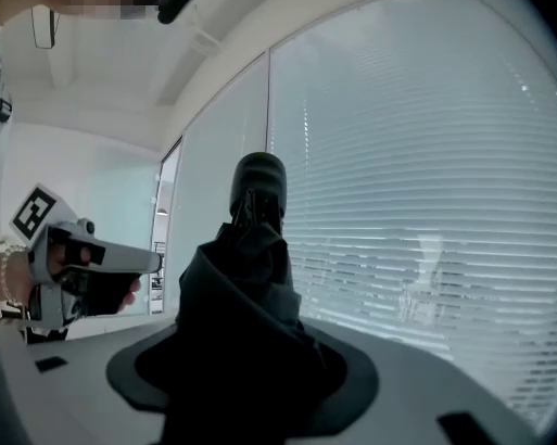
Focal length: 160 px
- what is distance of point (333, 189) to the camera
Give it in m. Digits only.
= 0.476
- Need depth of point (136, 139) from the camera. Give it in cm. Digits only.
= 174.9
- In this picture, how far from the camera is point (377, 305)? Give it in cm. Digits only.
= 35.5
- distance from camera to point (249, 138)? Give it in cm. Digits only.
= 74.6
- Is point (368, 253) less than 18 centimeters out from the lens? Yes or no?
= no
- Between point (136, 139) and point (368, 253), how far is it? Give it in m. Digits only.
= 2.961
